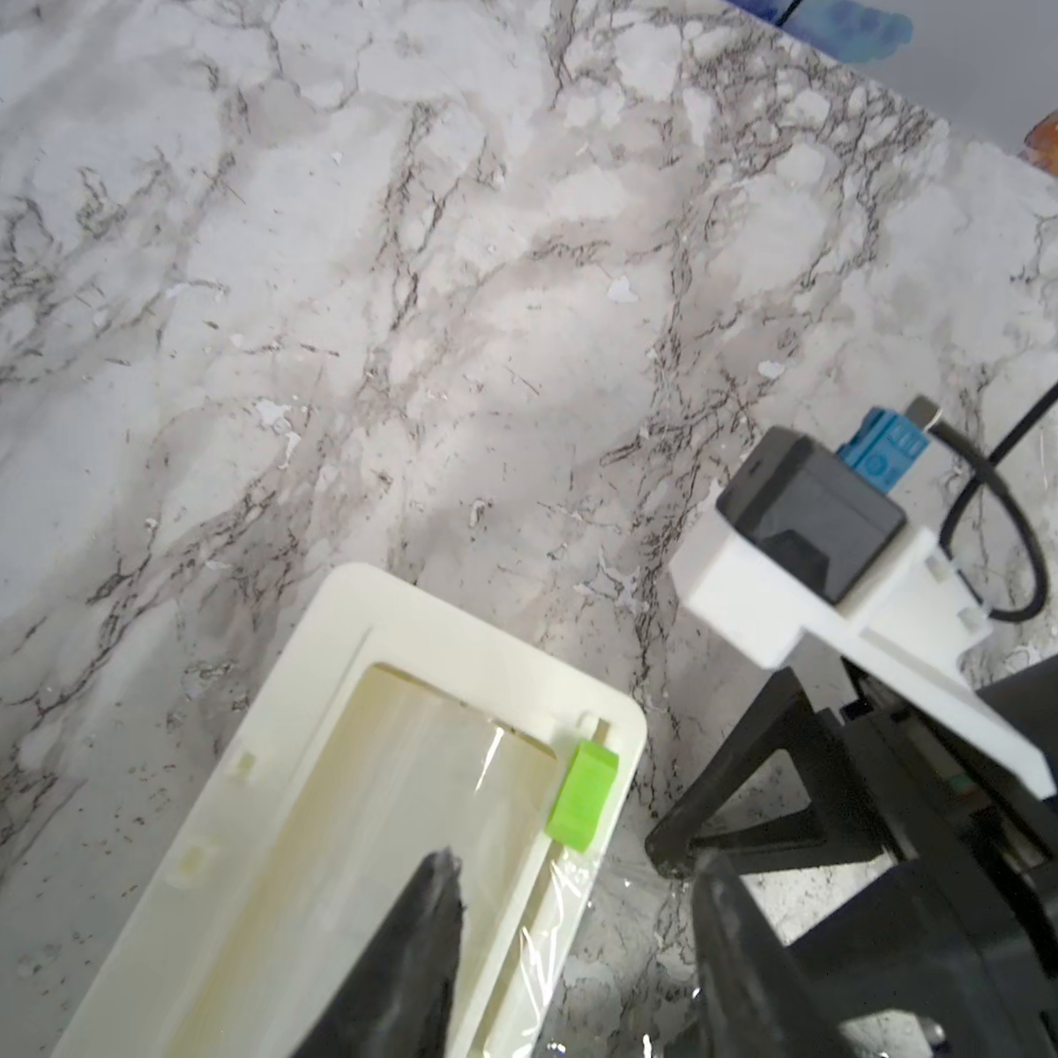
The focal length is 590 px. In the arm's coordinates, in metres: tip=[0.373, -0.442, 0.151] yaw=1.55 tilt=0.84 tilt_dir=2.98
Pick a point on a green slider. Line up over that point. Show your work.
Green slider: at (590, 777)
Going straight down, the gripper lands at: (534, 842)
Error right in the picture ≈ 0.013 m
Error up in the picture ≈ 0.013 m
Picture right, in the arm's axes = (cos(yaw), sin(yaw)) = (cos(1.55), sin(1.55)) = (0.021, 1.000)
Picture up, in the arm's axes = (-sin(yaw), cos(yaw)) = (-1.000, 0.021)
Move = error right · picture right + error up · picture up = 0.013 · (0.021, 1.000) + 0.013 · (-1.000, 0.021) = (-0.013, 0.013) m
Goal = tip + move = (0.373, -0.442) + (-0.013, 0.013) = (0.360, -0.429) m
Distance to move = √((-0.013)² + 0.013²) = 0.018 m
Lined up before the move (within 0.02 m)? 0.018 < 0.02, so yes
